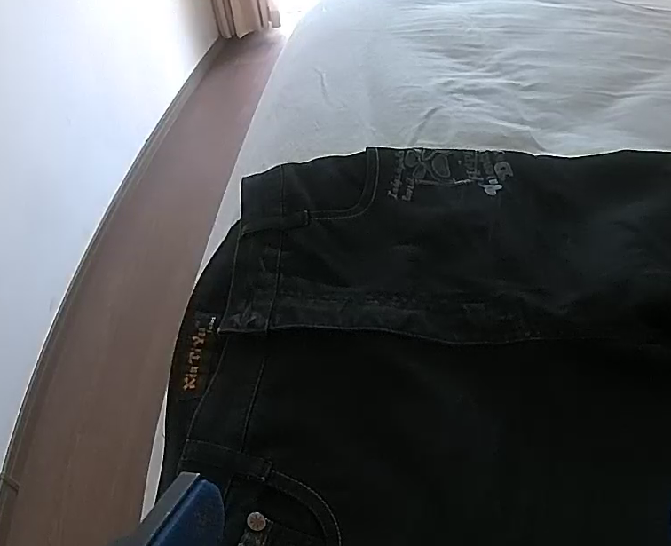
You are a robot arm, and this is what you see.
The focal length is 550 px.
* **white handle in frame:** No.
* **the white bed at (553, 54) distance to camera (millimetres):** 753
